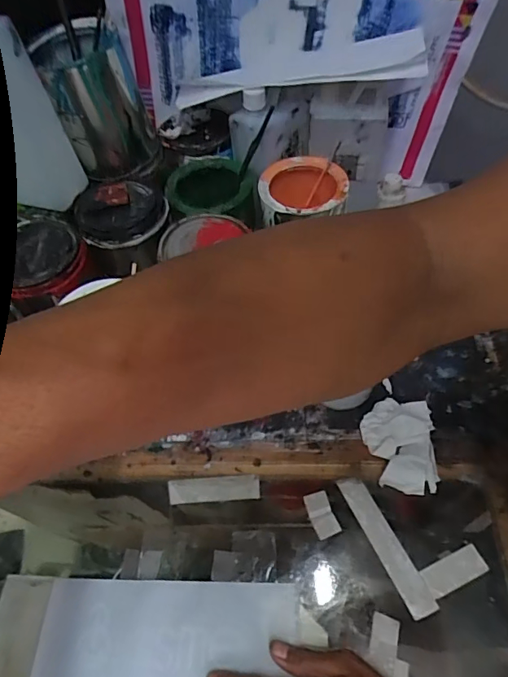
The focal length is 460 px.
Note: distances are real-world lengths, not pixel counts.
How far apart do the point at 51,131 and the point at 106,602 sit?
52.8 centimetres

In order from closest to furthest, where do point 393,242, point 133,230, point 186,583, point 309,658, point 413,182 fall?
point 393,242 < point 309,658 < point 186,583 < point 133,230 < point 413,182

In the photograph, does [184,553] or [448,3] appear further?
[448,3]

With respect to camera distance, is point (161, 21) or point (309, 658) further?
point (161, 21)

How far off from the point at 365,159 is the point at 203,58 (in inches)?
10.77

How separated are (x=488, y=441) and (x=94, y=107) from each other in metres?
0.598

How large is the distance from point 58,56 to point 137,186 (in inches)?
7.29

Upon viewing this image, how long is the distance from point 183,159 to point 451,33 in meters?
0.392

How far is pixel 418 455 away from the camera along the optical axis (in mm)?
511

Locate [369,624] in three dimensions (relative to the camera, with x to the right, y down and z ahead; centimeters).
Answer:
(11.0, 27.3, 44.1)

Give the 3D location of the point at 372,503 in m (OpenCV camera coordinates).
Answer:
(0.128, 0.178, 0.500)

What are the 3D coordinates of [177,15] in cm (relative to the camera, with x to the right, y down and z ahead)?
(-10.1, -42.4, 60.6)

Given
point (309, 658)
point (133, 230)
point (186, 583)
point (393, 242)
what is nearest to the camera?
point (393, 242)

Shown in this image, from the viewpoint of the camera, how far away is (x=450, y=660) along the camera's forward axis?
16.54 inches

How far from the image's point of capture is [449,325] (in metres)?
0.228

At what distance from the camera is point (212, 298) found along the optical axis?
160 millimetres

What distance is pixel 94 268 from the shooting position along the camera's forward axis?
0.588 m

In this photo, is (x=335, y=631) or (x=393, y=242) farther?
(x=335, y=631)

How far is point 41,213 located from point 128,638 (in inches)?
19.73

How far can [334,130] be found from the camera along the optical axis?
595 millimetres

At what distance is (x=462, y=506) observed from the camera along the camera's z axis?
1.602ft

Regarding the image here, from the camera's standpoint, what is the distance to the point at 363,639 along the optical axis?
43.3 centimetres

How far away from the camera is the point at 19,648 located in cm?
44.9
